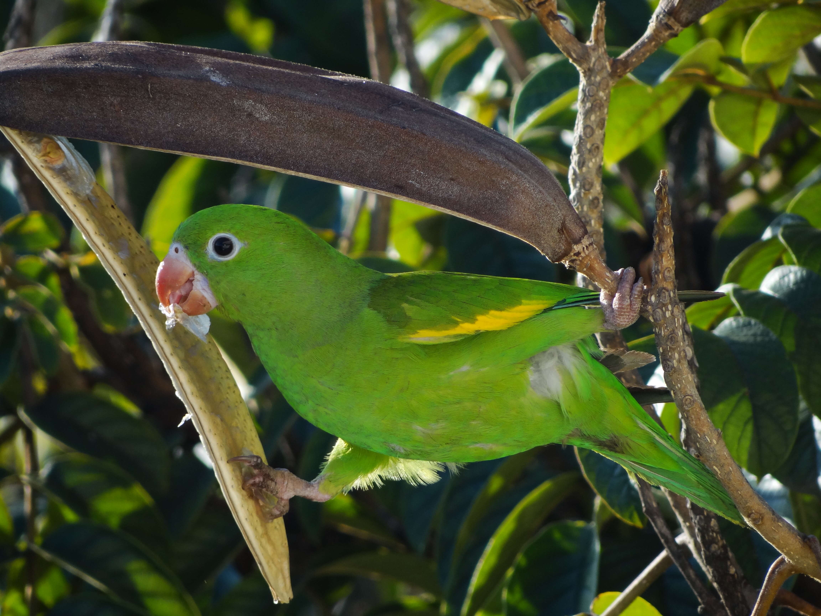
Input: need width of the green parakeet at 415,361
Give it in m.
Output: 0.072
